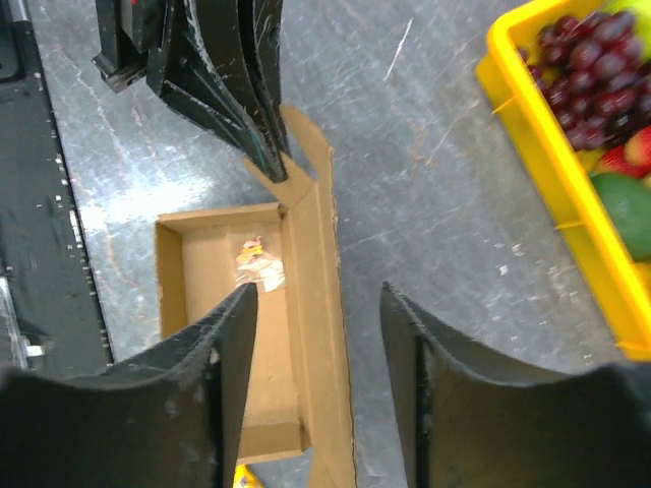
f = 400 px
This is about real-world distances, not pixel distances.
the point at (16,80)–the point at (490,270) distance:
44.6 centimetres.
distance between the point at (348,342) and the point at (504,163):
22.6 centimetres.
estimated 3D distance, the point at (547,42) to the point at (367,238):
24.4 centimetres.
depth reading for the point at (16,80):
33.0 centimetres.
the point at (367,238) camera range:
35.9 centimetres.
